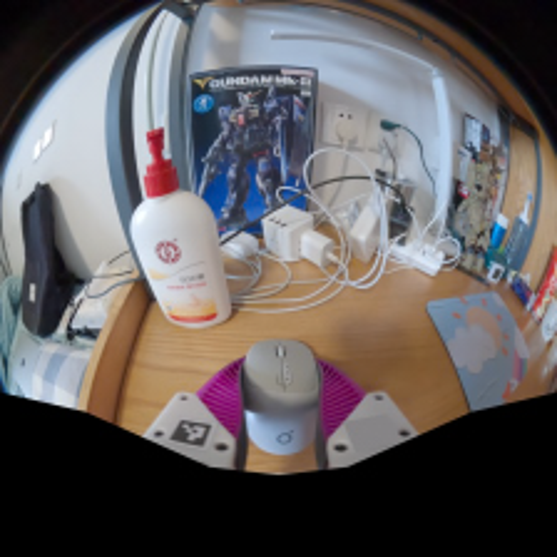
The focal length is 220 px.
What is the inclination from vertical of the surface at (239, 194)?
Approximately 1°.

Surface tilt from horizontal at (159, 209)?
Approximately 64°.

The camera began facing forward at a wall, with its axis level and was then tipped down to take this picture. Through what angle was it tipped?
Approximately 41°.

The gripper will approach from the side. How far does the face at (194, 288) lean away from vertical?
Approximately 0°.

